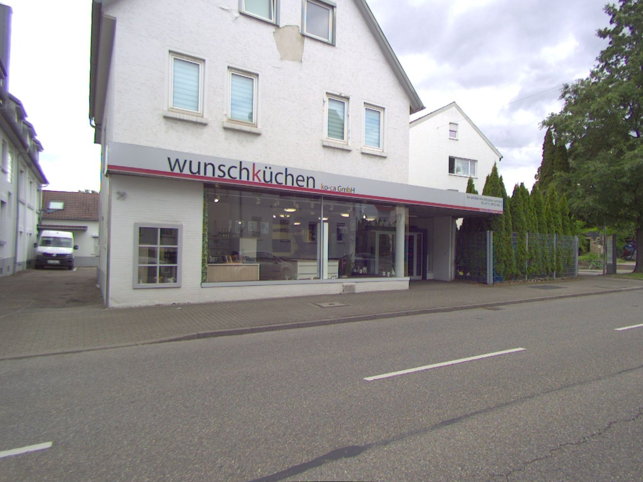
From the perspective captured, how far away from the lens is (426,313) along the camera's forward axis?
31.0 ft

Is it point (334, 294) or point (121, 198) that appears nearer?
point (121, 198)

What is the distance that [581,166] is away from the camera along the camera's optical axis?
22488mm

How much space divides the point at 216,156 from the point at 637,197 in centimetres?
2455

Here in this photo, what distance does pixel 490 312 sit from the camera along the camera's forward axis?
31.3 feet

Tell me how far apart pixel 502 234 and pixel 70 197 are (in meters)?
35.1

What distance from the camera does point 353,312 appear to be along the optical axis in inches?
356

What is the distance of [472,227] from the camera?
55.8ft

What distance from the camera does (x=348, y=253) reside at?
16.2 metres

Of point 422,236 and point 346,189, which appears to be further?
point 422,236

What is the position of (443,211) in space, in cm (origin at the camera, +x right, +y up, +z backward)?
(533, 125, -1704)

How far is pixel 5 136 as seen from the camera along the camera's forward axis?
61.3ft

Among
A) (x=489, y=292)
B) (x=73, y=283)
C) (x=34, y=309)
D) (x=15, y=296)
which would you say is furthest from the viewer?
(x=73, y=283)

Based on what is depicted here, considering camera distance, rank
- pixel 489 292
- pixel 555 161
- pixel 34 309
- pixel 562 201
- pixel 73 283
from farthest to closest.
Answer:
pixel 555 161 → pixel 562 201 → pixel 73 283 → pixel 489 292 → pixel 34 309

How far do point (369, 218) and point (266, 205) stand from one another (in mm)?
8645

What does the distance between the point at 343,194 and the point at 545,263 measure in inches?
461

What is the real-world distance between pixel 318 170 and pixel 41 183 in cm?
3028

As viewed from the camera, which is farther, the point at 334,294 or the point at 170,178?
the point at 334,294

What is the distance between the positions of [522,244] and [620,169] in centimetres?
762

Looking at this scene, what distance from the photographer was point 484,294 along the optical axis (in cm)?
1234

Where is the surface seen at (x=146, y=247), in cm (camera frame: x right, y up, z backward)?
(-452, -16, -1043)

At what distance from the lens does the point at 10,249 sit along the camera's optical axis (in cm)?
2030

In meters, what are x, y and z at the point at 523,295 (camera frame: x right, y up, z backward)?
(6.43, -1.66, -12.33)
